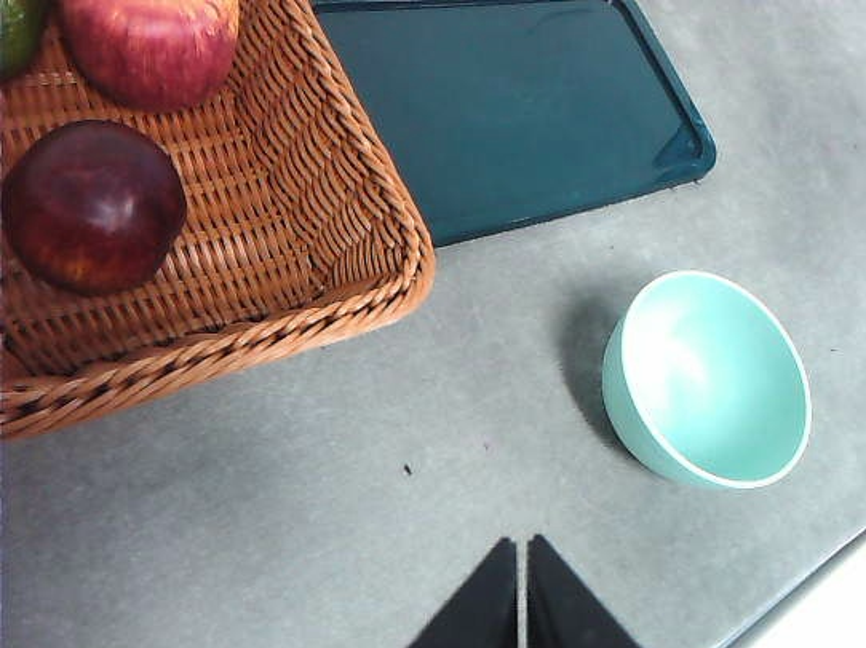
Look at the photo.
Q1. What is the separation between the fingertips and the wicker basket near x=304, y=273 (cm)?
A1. 26.1 centimetres.

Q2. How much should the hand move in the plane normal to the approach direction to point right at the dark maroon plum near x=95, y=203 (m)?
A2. 0.151 metres left; 0.041 metres up.

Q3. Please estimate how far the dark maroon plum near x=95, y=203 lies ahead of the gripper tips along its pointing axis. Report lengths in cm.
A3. 15.7 centimetres.

